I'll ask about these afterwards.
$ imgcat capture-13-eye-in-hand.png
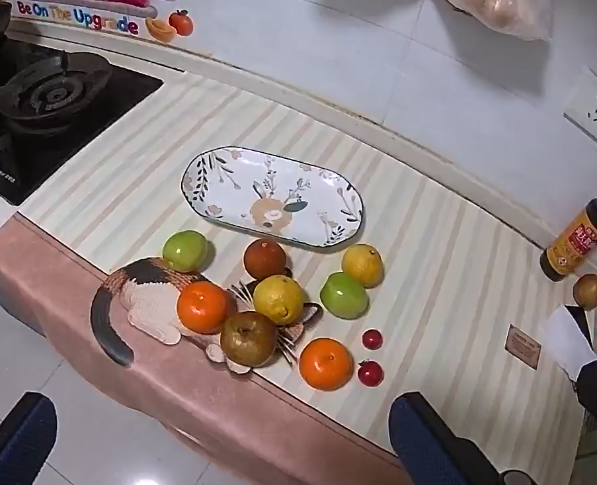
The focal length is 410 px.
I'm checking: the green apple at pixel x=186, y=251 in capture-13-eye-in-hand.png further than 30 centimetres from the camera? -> Yep.
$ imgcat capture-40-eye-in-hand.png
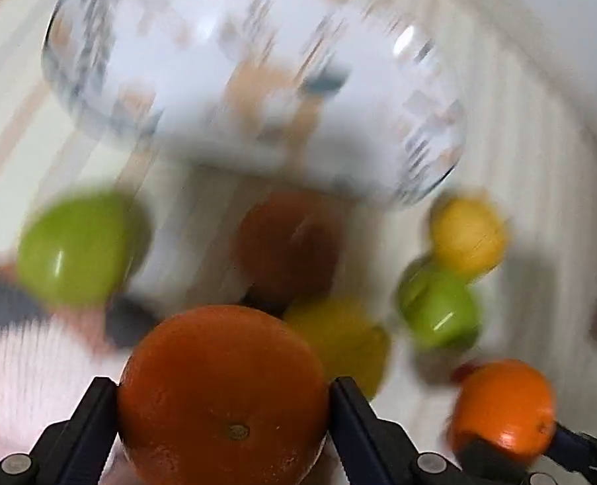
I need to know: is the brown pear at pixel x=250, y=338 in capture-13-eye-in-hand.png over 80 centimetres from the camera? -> Nope.
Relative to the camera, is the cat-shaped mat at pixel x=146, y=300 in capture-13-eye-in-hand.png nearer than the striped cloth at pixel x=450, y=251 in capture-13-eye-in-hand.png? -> Yep.
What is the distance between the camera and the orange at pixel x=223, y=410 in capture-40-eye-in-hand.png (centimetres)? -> It's about 9.2 centimetres away.
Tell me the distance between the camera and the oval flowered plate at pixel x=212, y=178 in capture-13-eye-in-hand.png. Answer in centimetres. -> Somewhere near 62.8 centimetres.
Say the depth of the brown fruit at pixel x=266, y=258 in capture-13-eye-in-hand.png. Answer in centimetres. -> It's about 51.3 centimetres away.
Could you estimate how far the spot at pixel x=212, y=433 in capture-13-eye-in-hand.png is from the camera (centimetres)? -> Roughly 44.1 centimetres.
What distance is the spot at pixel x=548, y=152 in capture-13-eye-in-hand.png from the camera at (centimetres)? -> 57.9 centimetres or so.
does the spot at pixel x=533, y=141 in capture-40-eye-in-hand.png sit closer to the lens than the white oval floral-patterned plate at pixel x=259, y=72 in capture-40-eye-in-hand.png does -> Nope.
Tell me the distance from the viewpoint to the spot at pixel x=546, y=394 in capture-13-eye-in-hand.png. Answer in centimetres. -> 52.9 centimetres.
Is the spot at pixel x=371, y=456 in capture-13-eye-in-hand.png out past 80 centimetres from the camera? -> Nope.
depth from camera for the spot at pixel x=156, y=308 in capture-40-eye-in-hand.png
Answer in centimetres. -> It's 20.7 centimetres away.
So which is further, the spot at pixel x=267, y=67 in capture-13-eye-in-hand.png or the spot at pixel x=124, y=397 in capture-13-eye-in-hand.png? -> Farther: the spot at pixel x=267, y=67 in capture-13-eye-in-hand.png
